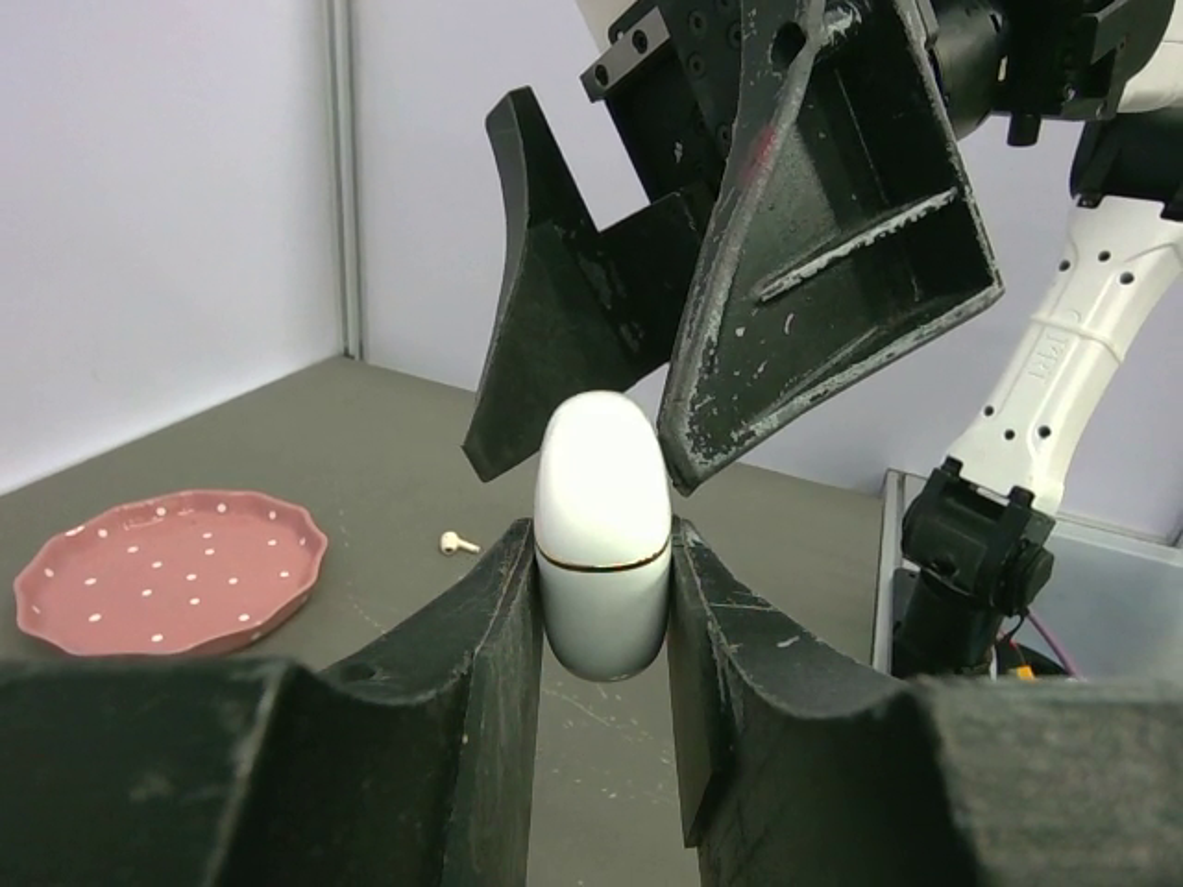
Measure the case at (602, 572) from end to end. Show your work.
Real size ≈ 4.9 cm
Opposite edges: (602, 392), (602, 680)
Size in the image = 680 − 392 = 288 px
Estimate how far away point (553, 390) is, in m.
0.220
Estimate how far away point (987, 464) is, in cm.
46.1
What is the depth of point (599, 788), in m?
0.413
